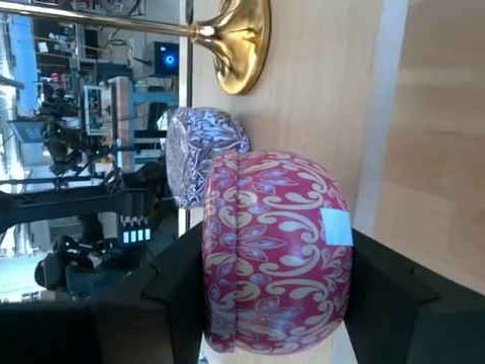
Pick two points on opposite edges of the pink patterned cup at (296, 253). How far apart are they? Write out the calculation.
True size ~ 3.7 cm
Endpoints: (202, 253), (352, 253)
Size in the image = 352 - 202 = 150 px
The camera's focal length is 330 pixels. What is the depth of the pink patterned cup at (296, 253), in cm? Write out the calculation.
Depth = focal length * true size / size in the image = 330 * 3.7 / 150 = 8.1 cm
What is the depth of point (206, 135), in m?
0.180
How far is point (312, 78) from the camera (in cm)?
14.3
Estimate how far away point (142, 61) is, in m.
2.709
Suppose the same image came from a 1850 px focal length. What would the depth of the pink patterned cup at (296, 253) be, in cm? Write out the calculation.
Depth = focal length * true size / size in the image = 1850 * 3.7 / 150 = 45.6 cm
